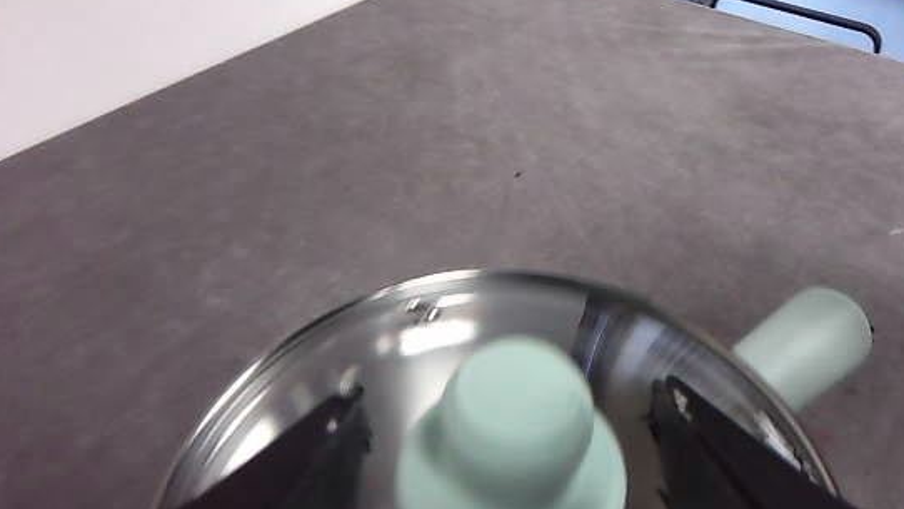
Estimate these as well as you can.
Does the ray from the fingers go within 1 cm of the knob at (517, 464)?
no
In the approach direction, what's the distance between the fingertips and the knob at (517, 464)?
around 0.005 m
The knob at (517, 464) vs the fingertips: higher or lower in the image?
lower
